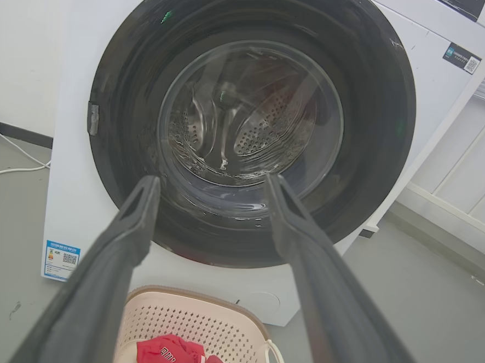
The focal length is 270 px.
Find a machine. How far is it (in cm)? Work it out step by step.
Position in the image: (242, 78)
Endpoints: (57, 115), (420, 154)
Size in pixels = sqrt((420 - 57)**2 + (154 - 115)**2) = 365 px
Actual size ~ 62.0 cm
Distance = focal length * actual size / size in pixels = 270 * 62.0 / 365 = 45.9 cm
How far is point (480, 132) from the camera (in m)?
1.46
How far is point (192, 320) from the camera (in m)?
0.58
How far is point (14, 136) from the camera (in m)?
1.05
